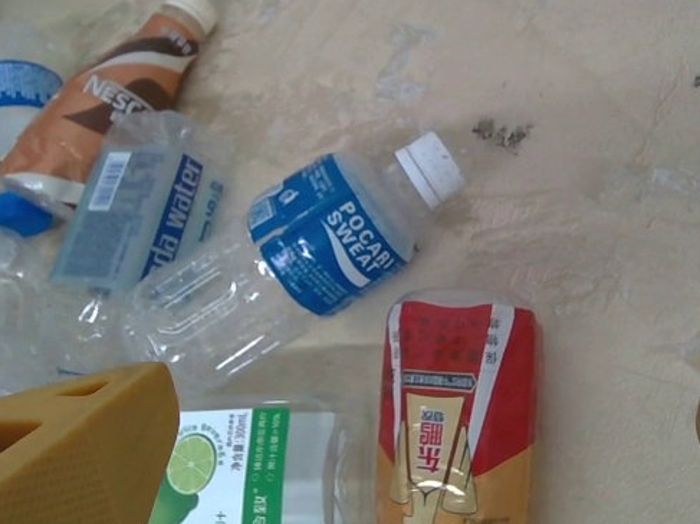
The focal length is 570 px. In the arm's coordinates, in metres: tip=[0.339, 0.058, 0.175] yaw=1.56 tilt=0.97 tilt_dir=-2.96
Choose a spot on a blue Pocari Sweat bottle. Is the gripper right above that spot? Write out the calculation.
Blue Pocari Sweat bottle: pixel (331, 231)
Spot straight below the gripper: (528, 435)
Gap right in the picture: about -0.073 m
Gap up in the picture: about 0.077 m
Picture right, in the arm's axes = (cos(yaw), sin(yaw)) = (cos(1.56), sin(1.56)) = (0.011, 1.000)
Picture up, in the arm's axes = (-sin(yaw), cos(yaw)) = (-1.000, 0.011)
Move = gap right * picture right + gap up * picture up = -0.073 * (0.011, 1.000) + 0.077 * (-1.000, 0.011) = (-0.078, -0.072) m
Goal = tip + move = (0.339, 0.058) + (-0.078, -0.072) = (0.261, -0.014) m
Length of the move = sqrt((-0.078)^2 + (-0.072)^2) = 0.106 m
Lined up (within 0.02 m)? 0.106 >= 0.02, so no
